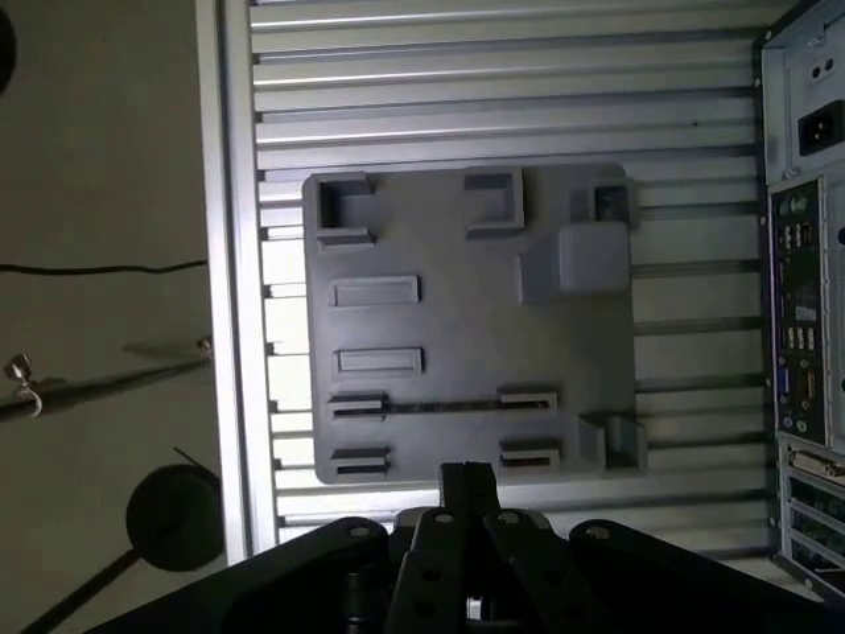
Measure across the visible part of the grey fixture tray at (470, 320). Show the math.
True size ≈ 21.5 cm
Opposite edges: (310, 329), (631, 318)
Size in the image = √((631 − 310)² + (329 − 318)²) = 321 px
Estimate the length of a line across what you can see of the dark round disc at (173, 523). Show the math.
True size ≈ 23.2 cm
Opposite edges: (170, 465), (177, 571)
Size in the image = √((177 − 170)² + (571 − 465)²) = 106 px
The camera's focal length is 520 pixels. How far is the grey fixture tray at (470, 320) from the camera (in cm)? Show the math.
Distance from the camera = focal length × true size ÷ size in the image = 520 × 21.5 ÷ 321 = 34.8 cm
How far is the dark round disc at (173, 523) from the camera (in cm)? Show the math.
Distance from the camera = focal length × true size ÷ size in the image = 520 × 23.2 ÷ 106 = 113.8 cm
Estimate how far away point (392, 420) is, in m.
0.348
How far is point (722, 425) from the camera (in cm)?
35.6
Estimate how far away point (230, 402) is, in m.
0.356
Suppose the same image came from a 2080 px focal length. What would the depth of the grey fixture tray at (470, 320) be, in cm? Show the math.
Distance from the camera = focal length × true size ÷ size in the image = 2080 × 21.5 ÷ 321 = 139.3 cm
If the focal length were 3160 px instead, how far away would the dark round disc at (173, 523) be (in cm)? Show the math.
Distance from the camera = focal length × true size ÷ size in the image = 3160 × 23.2 ÷ 106 = 691.6 cm
